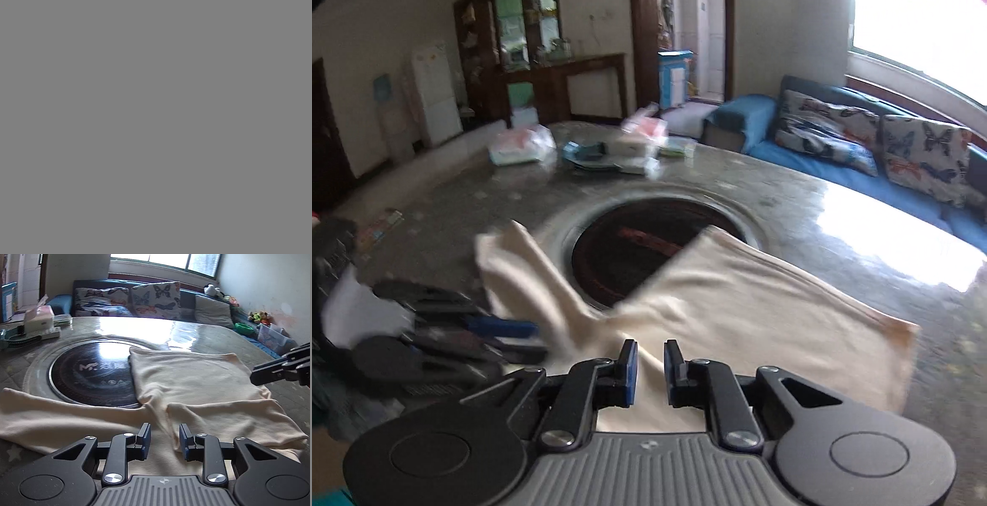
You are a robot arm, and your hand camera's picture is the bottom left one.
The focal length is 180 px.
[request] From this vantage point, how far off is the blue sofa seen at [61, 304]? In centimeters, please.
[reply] 120.2 cm.
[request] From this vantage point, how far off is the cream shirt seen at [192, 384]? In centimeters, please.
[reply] 31.3 cm.
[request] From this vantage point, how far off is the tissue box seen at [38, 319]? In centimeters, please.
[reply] 36.9 cm.
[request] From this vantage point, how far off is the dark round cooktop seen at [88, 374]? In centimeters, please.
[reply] 29.5 cm.
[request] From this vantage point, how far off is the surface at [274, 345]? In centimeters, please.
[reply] 174.4 cm.
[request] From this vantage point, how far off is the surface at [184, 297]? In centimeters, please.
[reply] 211.1 cm.
